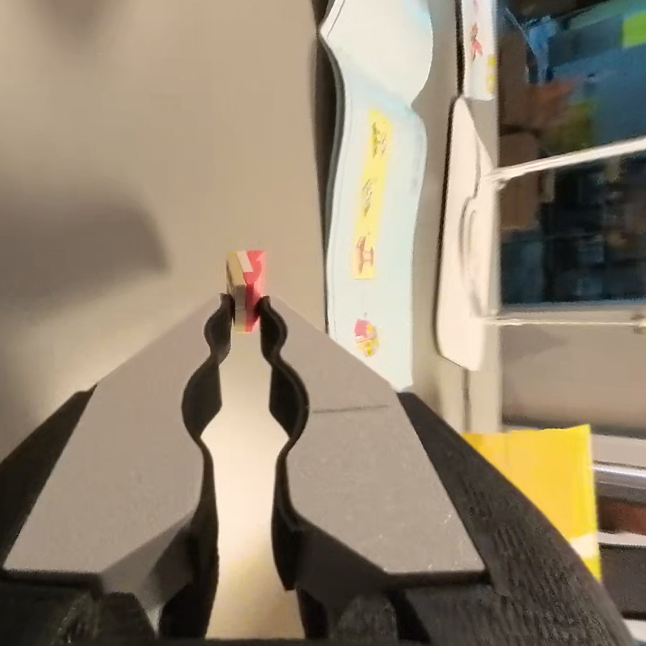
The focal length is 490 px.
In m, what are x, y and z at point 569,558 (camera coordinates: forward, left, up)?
(0.071, -0.032, -0.032)

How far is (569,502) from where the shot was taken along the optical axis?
0.325 metres

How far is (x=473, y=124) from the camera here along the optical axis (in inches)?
19.37

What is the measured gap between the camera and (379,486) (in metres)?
0.077

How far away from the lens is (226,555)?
0.182 meters

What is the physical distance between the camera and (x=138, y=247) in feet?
0.475

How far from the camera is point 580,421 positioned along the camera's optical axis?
13.216 feet

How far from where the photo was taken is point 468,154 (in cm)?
48.1

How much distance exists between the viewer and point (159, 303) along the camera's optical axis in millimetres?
152

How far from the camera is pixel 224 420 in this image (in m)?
0.181
